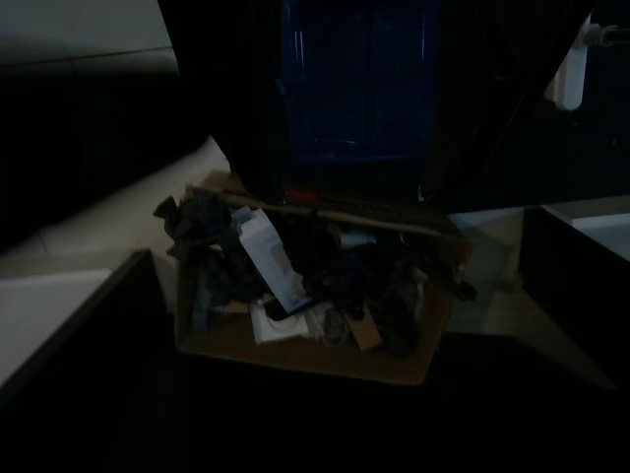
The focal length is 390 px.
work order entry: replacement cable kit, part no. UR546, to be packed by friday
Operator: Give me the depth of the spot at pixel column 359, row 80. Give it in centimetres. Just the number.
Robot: 59.2
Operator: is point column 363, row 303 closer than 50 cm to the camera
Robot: no
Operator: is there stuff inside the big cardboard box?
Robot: yes, it's filled with a jumble of things.
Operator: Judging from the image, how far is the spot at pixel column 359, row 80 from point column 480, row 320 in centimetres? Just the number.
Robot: 47.2
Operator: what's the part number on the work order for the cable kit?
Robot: the part number is UR546.
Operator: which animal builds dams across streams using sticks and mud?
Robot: a beaver
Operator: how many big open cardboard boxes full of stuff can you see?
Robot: just one
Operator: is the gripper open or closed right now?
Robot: it looks open
